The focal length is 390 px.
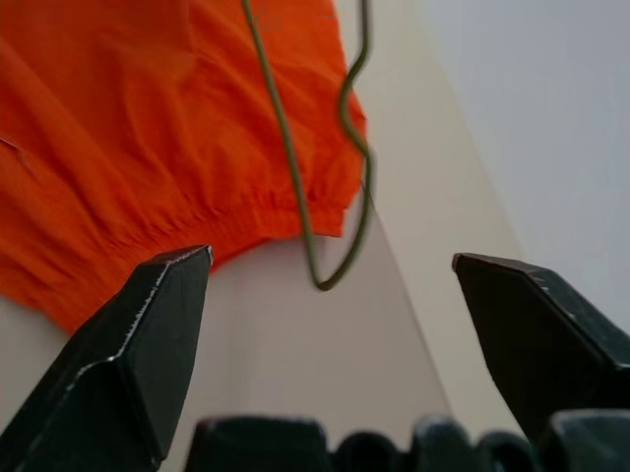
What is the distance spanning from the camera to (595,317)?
0.204ft

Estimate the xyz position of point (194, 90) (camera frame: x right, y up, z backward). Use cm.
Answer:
(-8.1, 10.1, -27.1)

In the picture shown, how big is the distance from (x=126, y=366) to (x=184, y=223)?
0.607 feet

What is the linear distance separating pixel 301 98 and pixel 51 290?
0.22m

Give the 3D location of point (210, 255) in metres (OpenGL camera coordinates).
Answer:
(-0.028, -0.006, -0.108)

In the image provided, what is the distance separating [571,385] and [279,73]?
30.2cm

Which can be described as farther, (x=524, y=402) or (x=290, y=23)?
(x=290, y=23)

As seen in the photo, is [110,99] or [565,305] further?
[110,99]

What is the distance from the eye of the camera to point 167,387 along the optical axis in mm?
70

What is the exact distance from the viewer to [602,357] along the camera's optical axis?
5.7 centimetres

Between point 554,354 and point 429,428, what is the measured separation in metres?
0.03

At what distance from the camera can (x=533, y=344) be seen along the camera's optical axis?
0.227 feet

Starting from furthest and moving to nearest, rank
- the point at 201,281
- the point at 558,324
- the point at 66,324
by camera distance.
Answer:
the point at 66,324, the point at 201,281, the point at 558,324

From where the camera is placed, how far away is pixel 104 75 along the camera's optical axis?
0.802ft

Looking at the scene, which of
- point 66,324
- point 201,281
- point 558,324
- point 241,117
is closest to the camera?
point 558,324

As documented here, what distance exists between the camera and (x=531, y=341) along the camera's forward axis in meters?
0.07

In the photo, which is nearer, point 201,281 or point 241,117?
point 201,281

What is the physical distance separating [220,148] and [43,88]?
10.5cm

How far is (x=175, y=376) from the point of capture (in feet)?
0.24

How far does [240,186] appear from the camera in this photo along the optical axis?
252mm

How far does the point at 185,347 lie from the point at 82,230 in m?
0.16

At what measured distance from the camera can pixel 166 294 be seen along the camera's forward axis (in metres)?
0.07

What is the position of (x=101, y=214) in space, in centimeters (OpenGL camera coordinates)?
(-11.2, 1.1, -20.8)
